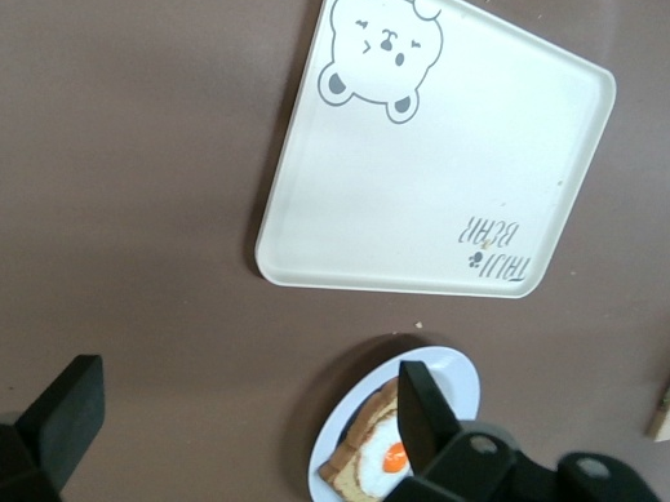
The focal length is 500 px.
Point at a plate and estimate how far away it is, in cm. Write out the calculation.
Pixel: (447, 128)
Opposite edges: (401, 291), (480, 10)
Apparent span = sqrt((480 - 401)^2 + (291 - 10)^2) = 292 px
Actual span: about 27.0 cm
Depth = focal length * actual span / apparent span = 500 * 27.0 / 292 = 46.2 cm
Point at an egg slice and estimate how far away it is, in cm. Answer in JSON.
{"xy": [384, 466], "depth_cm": 50.5}
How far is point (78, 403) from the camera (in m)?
0.13
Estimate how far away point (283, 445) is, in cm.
50.2
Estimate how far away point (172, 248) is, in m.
0.38
